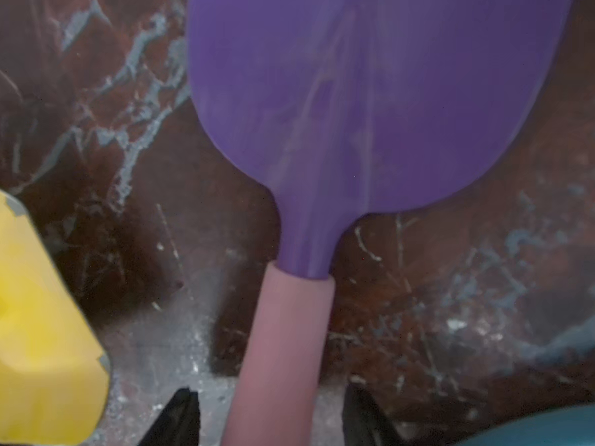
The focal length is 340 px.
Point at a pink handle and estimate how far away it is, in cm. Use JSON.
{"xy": [265, 443], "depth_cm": 7.6}
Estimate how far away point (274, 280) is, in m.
0.082
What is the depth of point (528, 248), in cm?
7.9
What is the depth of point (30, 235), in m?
0.081
